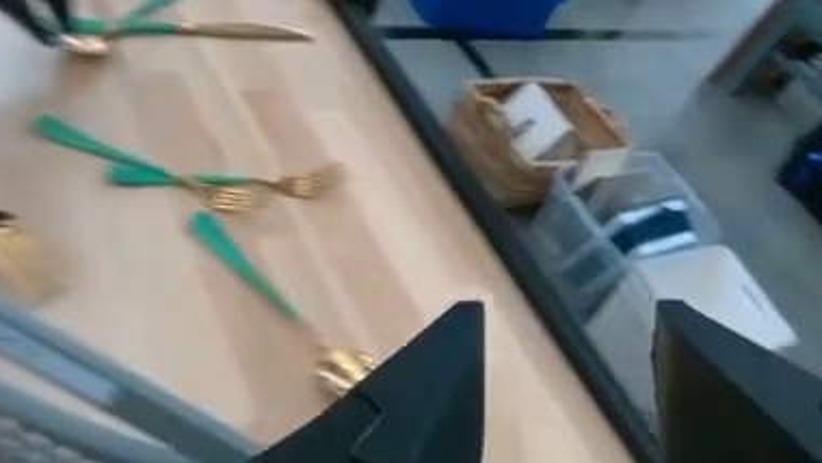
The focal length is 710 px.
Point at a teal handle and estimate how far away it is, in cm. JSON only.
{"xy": [204, 226], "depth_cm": 50.5}
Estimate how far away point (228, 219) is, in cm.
52.3
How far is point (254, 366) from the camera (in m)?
0.456
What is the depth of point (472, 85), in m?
1.924
